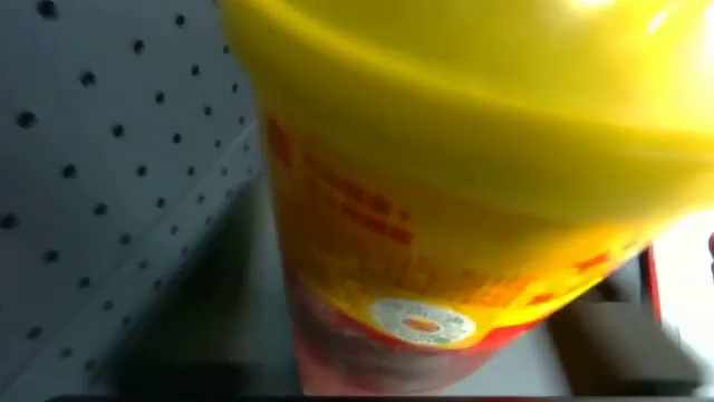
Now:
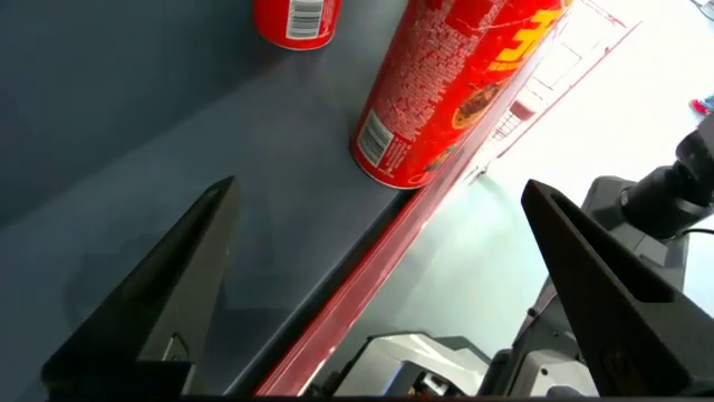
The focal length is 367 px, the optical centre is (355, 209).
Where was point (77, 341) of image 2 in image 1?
on the gripper
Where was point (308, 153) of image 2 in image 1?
out of view
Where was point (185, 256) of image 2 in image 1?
on the gripper
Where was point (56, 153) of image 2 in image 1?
out of view
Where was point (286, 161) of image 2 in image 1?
out of view
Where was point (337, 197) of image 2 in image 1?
out of view
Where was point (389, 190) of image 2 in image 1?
out of view
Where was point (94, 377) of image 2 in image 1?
on the gripper
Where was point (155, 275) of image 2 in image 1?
on the gripper
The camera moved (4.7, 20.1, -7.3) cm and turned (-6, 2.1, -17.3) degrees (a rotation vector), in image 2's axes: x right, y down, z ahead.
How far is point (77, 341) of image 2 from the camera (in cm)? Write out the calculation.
Same point in image 1: it moves with the camera, so can't triangulate
Estimated depth ≈ 6.7 cm
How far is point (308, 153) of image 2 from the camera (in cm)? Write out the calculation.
Same point in image 1: out of view, so can't triangulate
Estimated depth ≈ 24.5 cm
